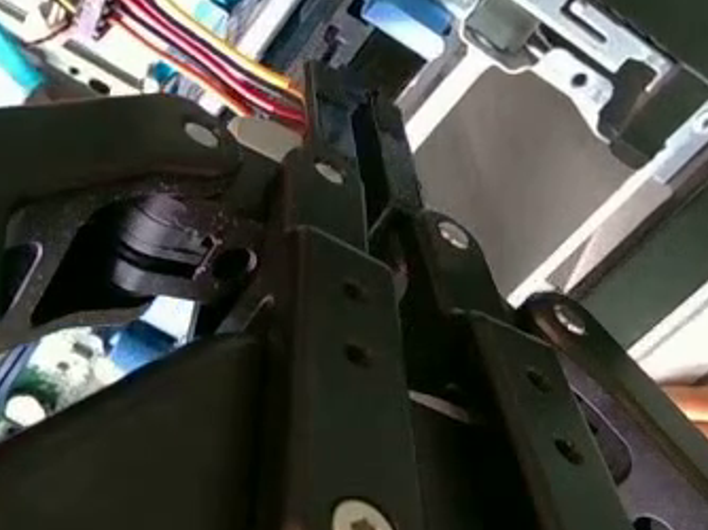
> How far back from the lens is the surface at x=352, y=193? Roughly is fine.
0.12 m.
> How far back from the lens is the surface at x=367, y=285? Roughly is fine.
0.10 m.
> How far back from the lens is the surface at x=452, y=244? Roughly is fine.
0.13 m.
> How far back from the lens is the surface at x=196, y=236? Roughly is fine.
0.11 m.
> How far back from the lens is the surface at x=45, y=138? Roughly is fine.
0.09 m.
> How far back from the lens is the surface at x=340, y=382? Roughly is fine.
0.08 m.
